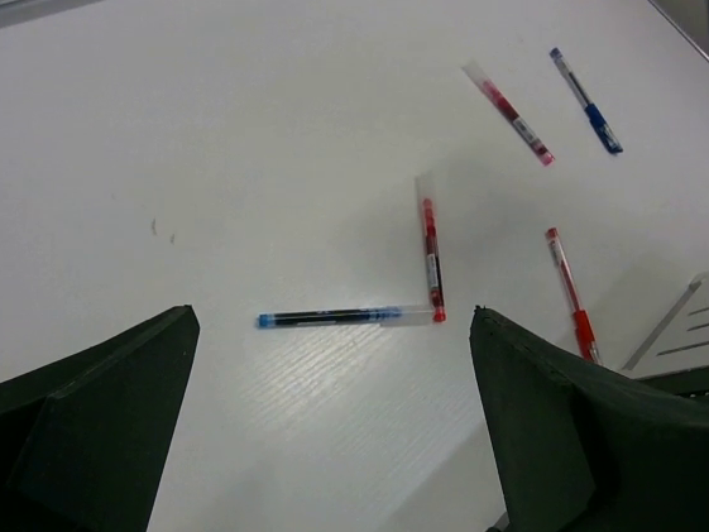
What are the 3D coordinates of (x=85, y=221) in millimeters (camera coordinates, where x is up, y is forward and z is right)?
(33, 360, -198)

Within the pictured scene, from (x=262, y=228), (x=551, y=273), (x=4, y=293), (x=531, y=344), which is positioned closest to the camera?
(x=531, y=344)

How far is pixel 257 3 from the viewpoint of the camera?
48.6 centimetres

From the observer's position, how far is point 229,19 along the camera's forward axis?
0.468 m

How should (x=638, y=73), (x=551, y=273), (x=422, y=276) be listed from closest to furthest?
(x=422, y=276), (x=551, y=273), (x=638, y=73)

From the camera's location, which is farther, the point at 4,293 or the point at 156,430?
the point at 4,293

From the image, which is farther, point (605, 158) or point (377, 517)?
point (605, 158)

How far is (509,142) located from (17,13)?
468 mm

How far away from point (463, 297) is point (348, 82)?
0.773ft

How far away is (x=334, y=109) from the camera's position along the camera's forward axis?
18.26 inches

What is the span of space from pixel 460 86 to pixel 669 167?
27.1 cm

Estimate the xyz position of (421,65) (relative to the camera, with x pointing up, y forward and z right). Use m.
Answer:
(0.212, 0.519, 0.071)

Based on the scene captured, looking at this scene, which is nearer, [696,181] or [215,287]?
[215,287]

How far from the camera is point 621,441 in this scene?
0.221 feet

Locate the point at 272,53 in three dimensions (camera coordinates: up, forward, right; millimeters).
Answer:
(203, 468, -79)

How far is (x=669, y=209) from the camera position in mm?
548

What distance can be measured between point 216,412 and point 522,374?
0.278 meters

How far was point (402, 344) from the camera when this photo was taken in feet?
1.302

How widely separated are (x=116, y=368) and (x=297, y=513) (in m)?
0.270

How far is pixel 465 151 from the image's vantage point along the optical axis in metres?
0.492

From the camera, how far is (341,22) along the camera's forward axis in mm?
509

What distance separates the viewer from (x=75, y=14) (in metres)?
0.422

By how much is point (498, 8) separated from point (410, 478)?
53.9cm
